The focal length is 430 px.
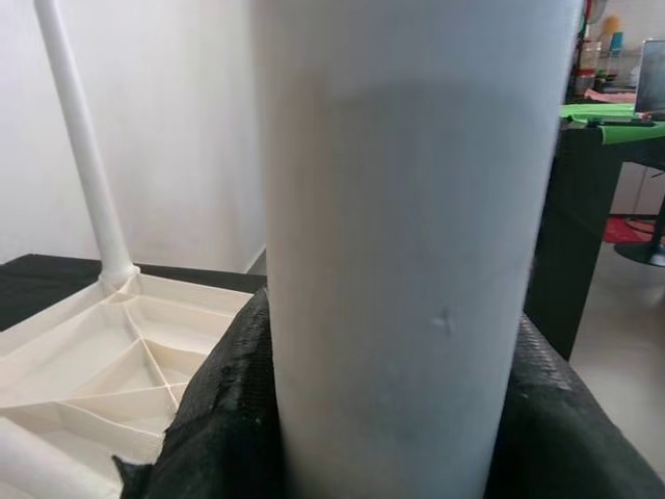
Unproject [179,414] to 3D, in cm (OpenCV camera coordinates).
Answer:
(-2.3, 2.4, 6.1)

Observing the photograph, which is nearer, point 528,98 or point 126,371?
point 528,98

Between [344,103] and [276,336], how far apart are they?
34 millimetres

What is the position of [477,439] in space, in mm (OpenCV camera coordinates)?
(19, 26, 57)

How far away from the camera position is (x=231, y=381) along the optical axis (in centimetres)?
6.2

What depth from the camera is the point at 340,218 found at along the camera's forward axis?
6.2cm

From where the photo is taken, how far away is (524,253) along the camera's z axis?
62 millimetres

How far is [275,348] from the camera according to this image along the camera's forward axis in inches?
2.44

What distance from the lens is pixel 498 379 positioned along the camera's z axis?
5.8 centimetres

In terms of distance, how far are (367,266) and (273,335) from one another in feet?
0.06

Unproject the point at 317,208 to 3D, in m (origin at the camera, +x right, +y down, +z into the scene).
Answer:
(-0.003, -0.006, 0.062)

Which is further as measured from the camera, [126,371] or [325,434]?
[126,371]

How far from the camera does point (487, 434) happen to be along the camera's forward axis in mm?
58

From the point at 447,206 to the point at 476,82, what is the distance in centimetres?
1.6

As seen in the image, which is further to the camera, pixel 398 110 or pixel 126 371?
pixel 126 371

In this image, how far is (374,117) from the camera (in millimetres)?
56

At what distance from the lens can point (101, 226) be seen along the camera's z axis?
55.8cm

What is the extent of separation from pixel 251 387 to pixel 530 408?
0.04 meters

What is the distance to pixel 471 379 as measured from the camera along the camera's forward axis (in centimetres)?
5.5

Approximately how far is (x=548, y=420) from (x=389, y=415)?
21 millimetres
